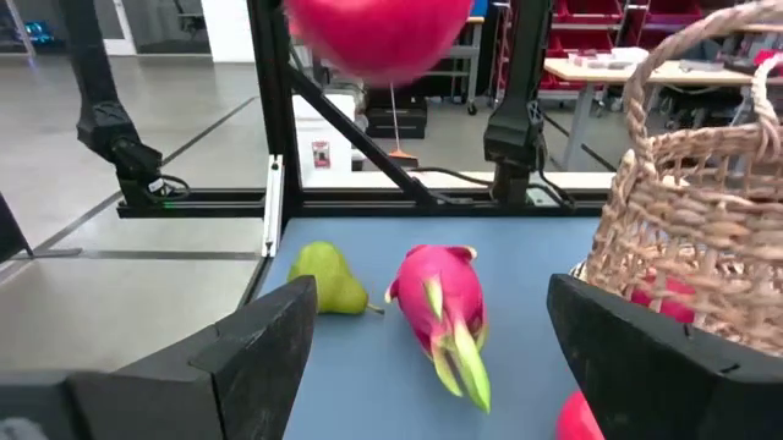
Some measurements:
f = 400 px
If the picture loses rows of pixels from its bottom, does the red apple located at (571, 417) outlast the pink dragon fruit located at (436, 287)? no
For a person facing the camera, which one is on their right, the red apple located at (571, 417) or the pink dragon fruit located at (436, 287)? the pink dragon fruit
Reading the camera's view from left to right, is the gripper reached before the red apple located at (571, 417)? yes
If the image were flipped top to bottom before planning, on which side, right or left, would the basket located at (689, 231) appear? right
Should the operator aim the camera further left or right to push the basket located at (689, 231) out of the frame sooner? left
